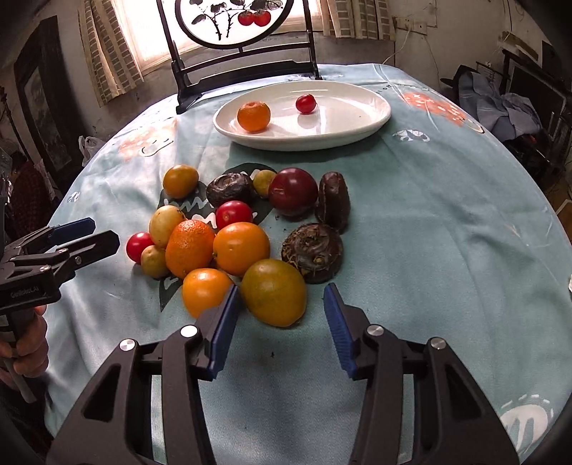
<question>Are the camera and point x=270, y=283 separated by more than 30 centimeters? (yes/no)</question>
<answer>No.</answer>
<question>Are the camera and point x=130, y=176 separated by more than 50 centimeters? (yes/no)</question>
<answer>No.</answer>
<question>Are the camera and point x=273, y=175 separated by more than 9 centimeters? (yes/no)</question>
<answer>Yes.</answer>
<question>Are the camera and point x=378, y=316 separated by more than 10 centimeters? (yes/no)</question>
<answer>Yes.</answer>
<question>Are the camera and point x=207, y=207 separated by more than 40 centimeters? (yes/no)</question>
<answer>No.</answer>
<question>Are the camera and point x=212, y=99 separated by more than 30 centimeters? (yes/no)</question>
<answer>Yes.</answer>
